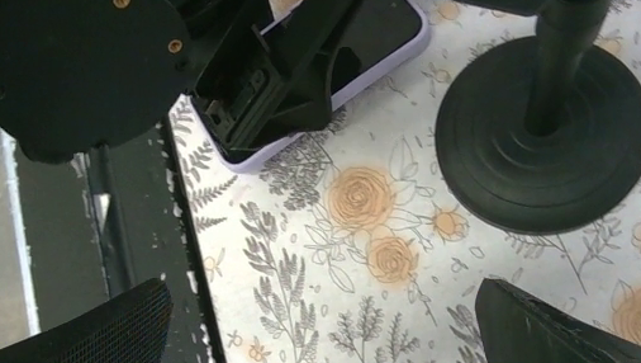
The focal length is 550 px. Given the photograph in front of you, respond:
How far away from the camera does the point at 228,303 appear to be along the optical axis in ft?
1.102

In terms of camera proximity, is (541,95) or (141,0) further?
(541,95)

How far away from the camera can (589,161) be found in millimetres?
282

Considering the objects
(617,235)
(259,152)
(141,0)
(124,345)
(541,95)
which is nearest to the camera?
(124,345)

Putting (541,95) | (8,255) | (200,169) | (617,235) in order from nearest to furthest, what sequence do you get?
(541,95), (617,235), (200,169), (8,255)

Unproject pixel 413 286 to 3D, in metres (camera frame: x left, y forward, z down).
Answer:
(-0.053, 0.307, 0.059)

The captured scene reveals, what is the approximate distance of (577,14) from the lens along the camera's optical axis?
174 millimetres

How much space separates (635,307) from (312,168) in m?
0.194

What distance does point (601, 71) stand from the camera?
0.294 meters

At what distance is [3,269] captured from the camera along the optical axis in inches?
15.28

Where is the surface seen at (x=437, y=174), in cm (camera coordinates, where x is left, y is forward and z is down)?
(-6.8, 32.0, -0.4)

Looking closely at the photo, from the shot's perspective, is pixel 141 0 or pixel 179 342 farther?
pixel 179 342

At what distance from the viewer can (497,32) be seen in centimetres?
33.2

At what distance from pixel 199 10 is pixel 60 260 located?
23.3 centimetres

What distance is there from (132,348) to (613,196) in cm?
25.2

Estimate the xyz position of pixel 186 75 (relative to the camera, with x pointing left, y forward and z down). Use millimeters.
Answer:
(40, 168, -32)

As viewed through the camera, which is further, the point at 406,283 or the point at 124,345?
the point at 406,283

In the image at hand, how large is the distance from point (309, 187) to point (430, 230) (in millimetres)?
79

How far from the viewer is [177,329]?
13.36 inches

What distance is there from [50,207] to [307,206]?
0.191 m

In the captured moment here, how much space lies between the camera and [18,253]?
38.8 cm

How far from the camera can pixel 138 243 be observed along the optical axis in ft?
1.191

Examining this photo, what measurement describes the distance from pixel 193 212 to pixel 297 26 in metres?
0.162
